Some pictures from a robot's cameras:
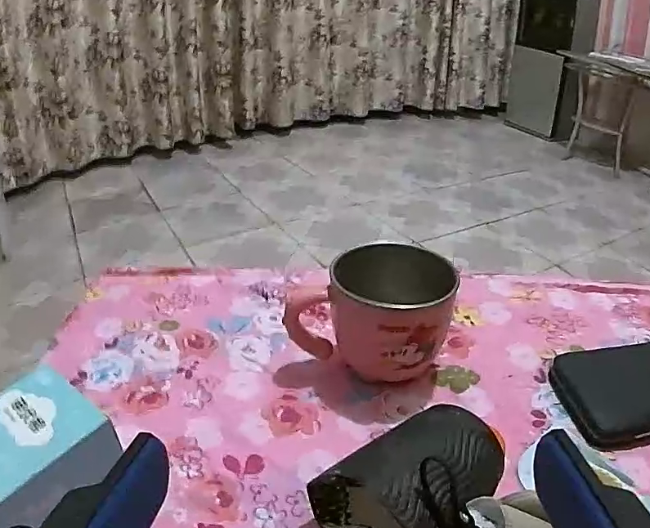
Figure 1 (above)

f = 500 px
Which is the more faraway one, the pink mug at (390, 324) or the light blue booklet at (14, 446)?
The pink mug.
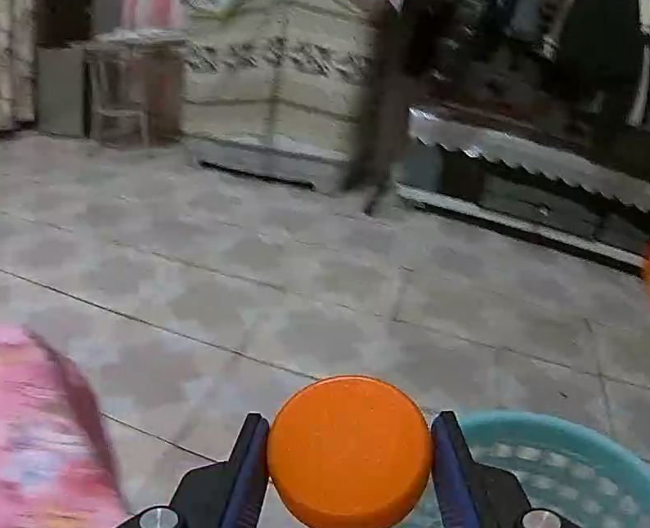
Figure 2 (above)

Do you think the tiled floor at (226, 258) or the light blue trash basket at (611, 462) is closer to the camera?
The light blue trash basket.
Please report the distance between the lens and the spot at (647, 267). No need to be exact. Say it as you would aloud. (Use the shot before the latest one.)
One thousand three hundred eighty-seven millimetres.
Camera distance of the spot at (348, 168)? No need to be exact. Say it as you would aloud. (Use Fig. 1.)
One thousand nine hundred ninety millimetres.
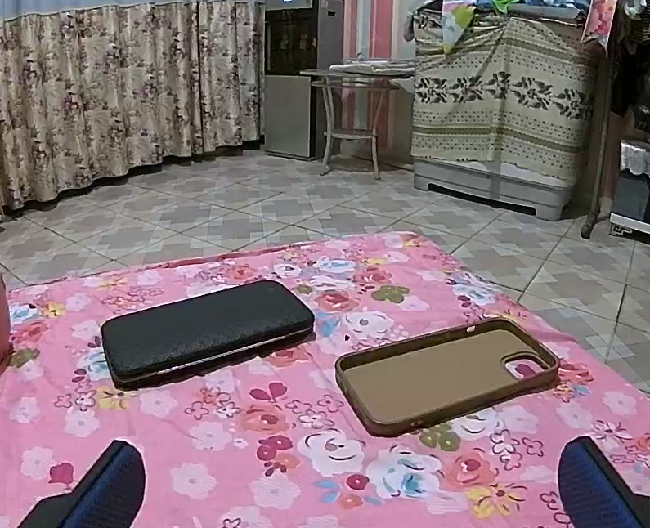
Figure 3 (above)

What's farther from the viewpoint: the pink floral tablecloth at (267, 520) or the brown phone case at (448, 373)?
The brown phone case.
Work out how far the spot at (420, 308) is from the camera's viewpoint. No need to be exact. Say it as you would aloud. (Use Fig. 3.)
Three hundred ninety-nine millimetres.
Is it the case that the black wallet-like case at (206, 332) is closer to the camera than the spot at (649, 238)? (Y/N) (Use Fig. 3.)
Y.
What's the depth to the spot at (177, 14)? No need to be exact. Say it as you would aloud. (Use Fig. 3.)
Two thousand four hundred fifty-two millimetres.
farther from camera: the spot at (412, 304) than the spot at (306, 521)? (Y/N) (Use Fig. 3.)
Y.
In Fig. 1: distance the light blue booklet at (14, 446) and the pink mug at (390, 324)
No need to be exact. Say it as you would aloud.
Two hundred fourteen millimetres.
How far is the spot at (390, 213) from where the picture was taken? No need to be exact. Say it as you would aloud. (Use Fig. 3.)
Two thousand twenty-nine millimetres.
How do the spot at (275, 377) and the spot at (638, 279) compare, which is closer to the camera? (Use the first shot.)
The spot at (275, 377).
